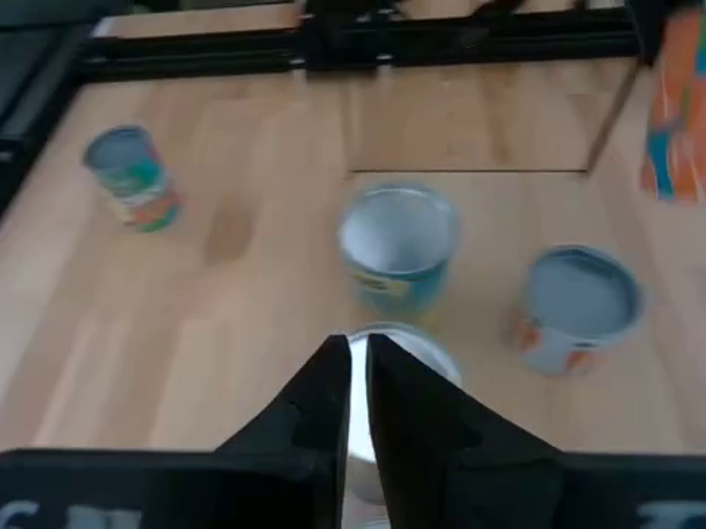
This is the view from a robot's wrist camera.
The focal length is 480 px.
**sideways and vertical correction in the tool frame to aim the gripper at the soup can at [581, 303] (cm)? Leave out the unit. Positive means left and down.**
(-15.0, 5.9)

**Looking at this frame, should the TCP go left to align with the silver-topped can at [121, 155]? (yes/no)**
Yes

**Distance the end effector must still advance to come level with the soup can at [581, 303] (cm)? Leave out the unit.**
16.0

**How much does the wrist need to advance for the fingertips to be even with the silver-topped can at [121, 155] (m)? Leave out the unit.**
0.356

